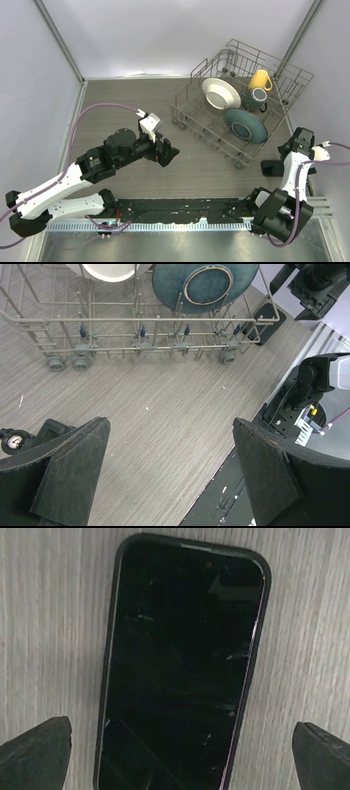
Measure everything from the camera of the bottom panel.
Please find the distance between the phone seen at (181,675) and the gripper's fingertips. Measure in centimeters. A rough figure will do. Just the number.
7
